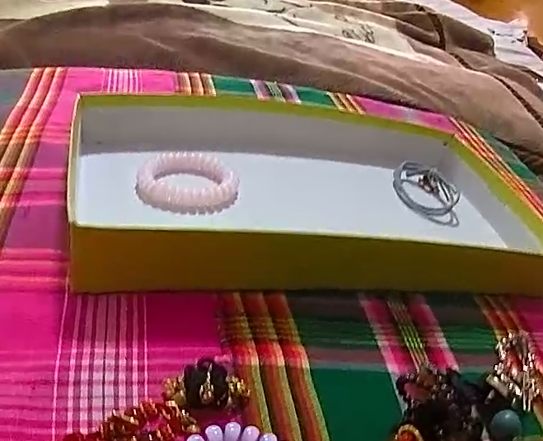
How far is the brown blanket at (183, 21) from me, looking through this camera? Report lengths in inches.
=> That's 33.8 inches.
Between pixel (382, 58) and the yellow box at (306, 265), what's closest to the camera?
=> The yellow box at (306, 265), by the look of it.
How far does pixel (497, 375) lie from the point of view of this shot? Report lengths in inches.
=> Close to 8.6 inches.
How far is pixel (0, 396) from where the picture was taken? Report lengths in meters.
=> Estimated at 0.146 meters.
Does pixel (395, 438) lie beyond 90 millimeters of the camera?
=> yes
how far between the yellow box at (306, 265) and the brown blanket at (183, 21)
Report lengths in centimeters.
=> 76.1 centimeters
